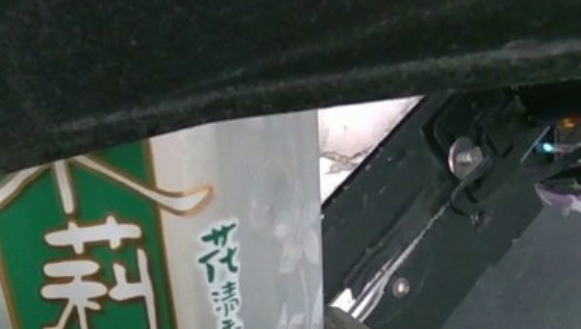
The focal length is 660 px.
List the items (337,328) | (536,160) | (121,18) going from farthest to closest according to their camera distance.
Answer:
(536,160) > (337,328) > (121,18)

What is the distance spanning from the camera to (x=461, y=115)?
459 mm

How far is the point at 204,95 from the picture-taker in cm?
6.5

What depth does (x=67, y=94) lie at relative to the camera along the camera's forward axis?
64 millimetres

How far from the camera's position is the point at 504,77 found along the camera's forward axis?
6.2cm

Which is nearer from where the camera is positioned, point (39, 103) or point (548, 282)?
point (39, 103)

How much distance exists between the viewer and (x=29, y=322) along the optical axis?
0.079 m

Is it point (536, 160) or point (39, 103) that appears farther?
point (536, 160)

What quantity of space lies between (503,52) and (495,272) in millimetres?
442

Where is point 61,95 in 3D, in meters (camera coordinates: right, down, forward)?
(-0.023, -0.007, 0.064)

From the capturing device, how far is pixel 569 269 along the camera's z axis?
52.0 centimetres

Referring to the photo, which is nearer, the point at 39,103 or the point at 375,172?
the point at 39,103

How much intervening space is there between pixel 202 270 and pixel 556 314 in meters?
0.487

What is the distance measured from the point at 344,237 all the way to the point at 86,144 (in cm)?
35.1

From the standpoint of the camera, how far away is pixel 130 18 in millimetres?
62

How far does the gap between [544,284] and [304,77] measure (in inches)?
19.12

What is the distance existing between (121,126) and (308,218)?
4.0 centimetres

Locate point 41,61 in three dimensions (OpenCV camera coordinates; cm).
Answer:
(-2.4, -1.0, 6.2)

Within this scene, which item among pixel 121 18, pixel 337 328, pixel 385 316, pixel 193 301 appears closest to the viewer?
pixel 121 18

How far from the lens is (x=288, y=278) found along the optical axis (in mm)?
94

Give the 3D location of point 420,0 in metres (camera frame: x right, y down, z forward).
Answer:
(0.011, -0.015, 0.063)

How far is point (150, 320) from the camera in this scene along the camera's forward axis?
3.21 inches

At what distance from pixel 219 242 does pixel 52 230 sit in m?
0.021
